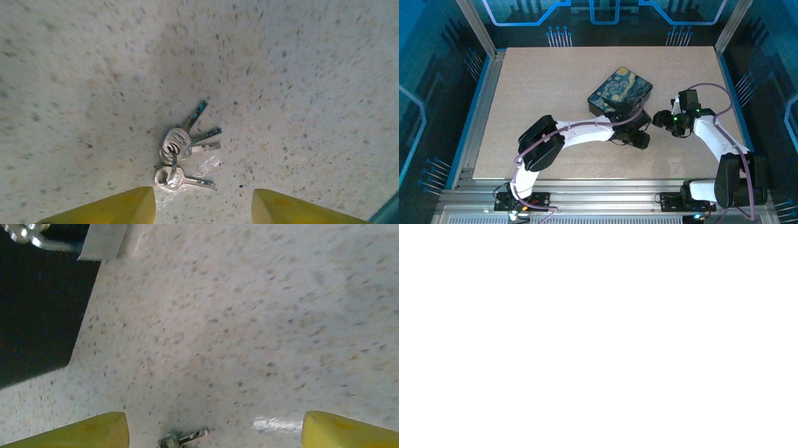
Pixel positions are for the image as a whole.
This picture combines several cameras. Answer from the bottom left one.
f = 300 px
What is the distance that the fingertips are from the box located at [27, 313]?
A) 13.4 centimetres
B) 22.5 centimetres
A
